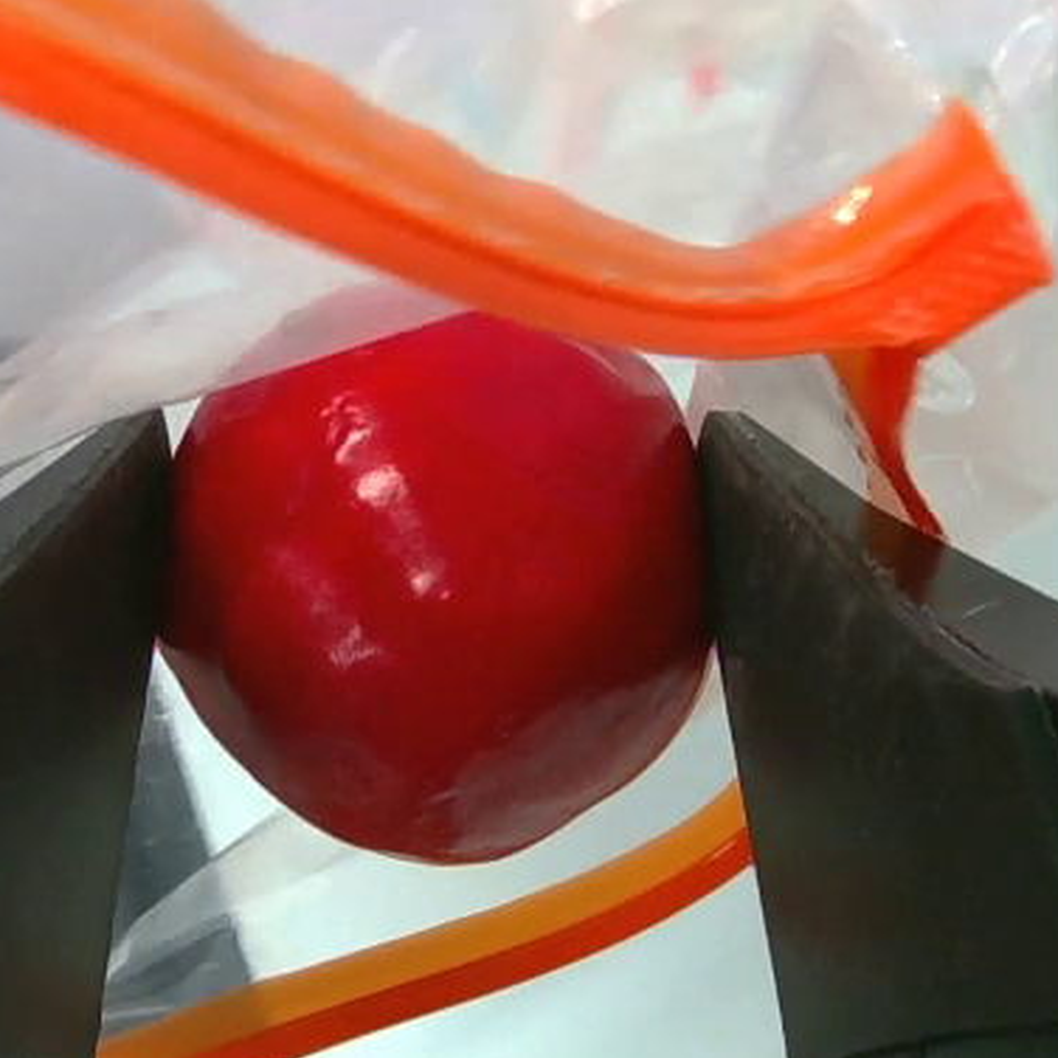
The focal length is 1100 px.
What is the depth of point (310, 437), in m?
0.12
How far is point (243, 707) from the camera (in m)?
0.12
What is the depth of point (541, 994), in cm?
33.1
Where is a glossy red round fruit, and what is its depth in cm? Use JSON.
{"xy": [437, 628], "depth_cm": 10.9}
